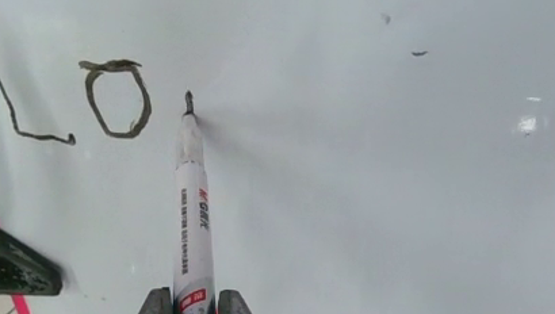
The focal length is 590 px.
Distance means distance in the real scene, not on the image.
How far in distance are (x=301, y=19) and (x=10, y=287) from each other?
0.170m

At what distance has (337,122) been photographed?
7.52 inches

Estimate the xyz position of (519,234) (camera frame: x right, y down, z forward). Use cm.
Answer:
(8.3, 2.7, 20.9)

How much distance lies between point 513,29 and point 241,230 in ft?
0.373

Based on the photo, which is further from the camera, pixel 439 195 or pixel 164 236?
pixel 164 236

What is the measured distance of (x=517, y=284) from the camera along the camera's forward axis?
22.3 cm

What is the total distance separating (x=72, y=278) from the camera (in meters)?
0.249

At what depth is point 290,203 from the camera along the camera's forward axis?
0.699 ft

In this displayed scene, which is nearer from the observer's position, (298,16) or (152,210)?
(298,16)

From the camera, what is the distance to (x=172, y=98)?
19.1 centimetres

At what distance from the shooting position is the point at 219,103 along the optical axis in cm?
19.1

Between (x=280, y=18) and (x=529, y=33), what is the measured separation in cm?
6.7

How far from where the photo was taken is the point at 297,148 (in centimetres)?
19.9

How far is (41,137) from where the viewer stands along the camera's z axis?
205 mm

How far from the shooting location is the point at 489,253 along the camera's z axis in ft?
0.707

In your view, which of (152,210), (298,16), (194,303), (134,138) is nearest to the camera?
(194,303)

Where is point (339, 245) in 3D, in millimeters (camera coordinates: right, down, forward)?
(23, 34, 223)

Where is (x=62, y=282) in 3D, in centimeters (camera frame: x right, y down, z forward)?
(-9.6, 5.6, 25.1)

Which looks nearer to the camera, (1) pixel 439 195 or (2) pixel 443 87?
(2) pixel 443 87

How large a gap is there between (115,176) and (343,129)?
0.277ft

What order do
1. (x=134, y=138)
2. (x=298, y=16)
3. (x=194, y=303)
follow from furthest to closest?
(x=134, y=138)
(x=298, y=16)
(x=194, y=303)

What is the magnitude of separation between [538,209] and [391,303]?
0.069 metres

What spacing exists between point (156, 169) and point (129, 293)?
75 mm
